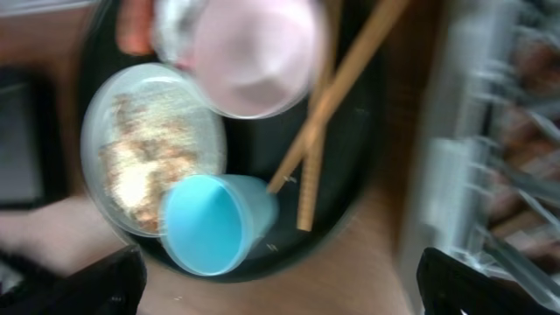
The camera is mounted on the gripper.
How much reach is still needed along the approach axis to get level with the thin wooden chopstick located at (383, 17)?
7.2 inches
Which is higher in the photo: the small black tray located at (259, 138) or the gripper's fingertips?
the small black tray located at (259, 138)
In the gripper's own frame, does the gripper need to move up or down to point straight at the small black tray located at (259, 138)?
down
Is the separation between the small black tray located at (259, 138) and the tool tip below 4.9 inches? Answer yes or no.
no
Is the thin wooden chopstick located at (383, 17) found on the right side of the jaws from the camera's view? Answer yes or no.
yes
